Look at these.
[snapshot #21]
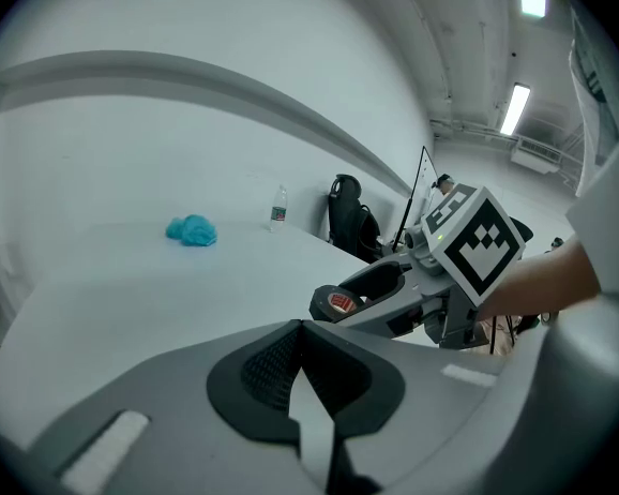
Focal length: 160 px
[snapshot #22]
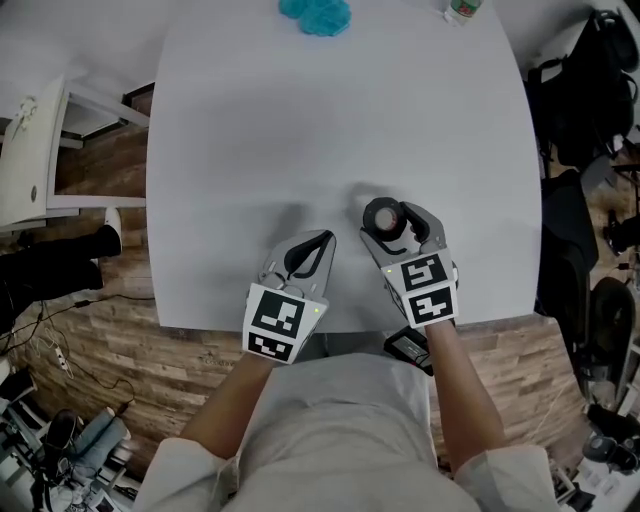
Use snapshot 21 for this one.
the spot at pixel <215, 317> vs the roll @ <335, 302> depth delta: 5 centimeters.
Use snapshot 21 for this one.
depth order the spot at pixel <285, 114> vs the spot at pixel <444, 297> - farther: The spot at pixel <285, 114>.
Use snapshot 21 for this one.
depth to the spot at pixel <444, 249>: 9 centimeters.
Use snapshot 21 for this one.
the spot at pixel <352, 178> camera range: 103 centimeters.
